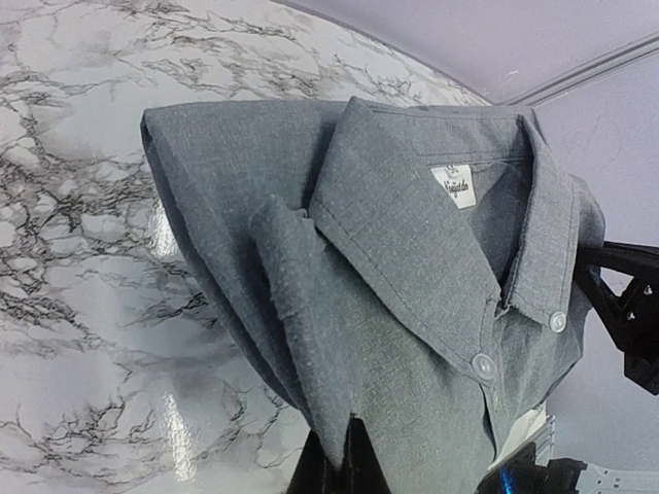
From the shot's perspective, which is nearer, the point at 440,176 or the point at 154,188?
the point at 440,176

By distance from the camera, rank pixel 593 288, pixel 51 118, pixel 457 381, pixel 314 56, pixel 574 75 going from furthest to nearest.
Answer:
pixel 574 75 > pixel 314 56 > pixel 51 118 > pixel 593 288 > pixel 457 381

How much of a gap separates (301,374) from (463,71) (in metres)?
0.696

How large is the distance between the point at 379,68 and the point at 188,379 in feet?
1.566

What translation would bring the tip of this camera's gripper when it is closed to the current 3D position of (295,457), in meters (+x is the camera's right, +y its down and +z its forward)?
(-0.040, 0.141, 0.198)

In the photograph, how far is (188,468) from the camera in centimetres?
23.6

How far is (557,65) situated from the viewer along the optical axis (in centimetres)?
55.2

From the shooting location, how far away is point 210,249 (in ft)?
0.285

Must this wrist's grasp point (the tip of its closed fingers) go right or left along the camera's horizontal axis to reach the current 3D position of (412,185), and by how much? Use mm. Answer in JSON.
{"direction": "right", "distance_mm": 26}

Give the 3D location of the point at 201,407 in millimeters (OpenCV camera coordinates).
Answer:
(-112, 127, 256)

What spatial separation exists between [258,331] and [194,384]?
210 millimetres

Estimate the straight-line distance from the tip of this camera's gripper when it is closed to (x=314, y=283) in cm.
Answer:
4.6

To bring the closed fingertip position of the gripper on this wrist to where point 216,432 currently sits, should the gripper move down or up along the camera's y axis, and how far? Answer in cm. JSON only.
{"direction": "down", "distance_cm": 9.9}

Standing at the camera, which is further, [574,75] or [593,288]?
[574,75]

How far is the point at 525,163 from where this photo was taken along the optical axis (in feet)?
0.611

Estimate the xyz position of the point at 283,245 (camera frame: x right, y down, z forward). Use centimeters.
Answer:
(-1.4, -0.2, 9.2)

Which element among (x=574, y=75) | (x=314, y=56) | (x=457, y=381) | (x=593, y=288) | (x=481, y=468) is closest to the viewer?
(x=457, y=381)

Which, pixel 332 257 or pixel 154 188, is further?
pixel 154 188

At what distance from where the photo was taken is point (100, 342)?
22.2 centimetres

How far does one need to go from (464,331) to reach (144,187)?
0.268m

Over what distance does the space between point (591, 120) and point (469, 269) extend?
2.355ft

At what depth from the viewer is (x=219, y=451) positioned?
0.254 m

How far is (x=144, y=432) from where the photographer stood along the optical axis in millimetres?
224

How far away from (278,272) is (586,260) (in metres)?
0.206

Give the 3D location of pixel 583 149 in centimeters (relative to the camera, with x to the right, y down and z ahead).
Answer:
(52.6, -22.1, 58.7)

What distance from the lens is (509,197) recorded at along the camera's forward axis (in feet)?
0.586

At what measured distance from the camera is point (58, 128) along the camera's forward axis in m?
0.222
